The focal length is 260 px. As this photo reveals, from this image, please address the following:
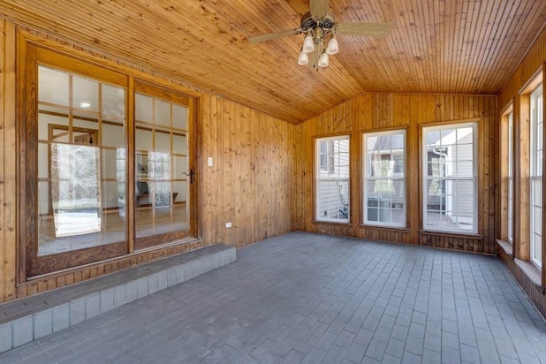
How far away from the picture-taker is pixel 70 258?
2772mm

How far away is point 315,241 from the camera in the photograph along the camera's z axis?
204 inches

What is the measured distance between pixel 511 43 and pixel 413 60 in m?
1.05

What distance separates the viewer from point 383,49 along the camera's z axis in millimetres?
3335

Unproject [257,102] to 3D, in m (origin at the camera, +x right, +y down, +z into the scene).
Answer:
(-0.29, -1.49, 4.88)

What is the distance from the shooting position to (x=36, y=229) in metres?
2.57

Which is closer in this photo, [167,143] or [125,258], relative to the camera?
[125,258]

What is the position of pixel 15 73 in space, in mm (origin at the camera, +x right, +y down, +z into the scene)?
(-2357, -992, 2389)

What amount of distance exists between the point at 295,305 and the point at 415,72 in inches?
148

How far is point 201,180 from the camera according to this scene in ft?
13.7

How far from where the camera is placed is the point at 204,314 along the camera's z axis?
2.46 meters

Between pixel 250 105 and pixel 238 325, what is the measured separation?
3836mm

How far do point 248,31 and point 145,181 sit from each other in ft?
7.61

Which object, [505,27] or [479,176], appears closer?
[505,27]

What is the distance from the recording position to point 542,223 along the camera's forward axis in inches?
95.1

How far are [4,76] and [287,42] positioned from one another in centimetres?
284

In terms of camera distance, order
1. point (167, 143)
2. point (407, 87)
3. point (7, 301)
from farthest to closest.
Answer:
point (407, 87)
point (167, 143)
point (7, 301)

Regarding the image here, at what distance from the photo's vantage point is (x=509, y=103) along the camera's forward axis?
11.6ft

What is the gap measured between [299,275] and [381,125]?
3.49 m

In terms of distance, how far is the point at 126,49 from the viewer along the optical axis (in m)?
2.94

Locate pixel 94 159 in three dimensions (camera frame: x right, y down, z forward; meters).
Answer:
(-2.08, -0.26, 3.04)

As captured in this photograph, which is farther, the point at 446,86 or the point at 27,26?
the point at 446,86

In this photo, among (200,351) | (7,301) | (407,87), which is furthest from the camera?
(407,87)
